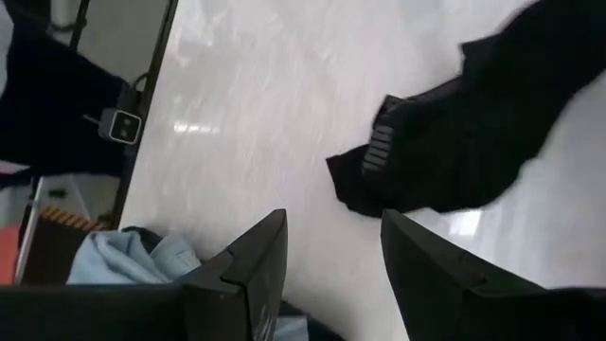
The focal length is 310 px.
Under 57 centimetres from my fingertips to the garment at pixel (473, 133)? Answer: yes
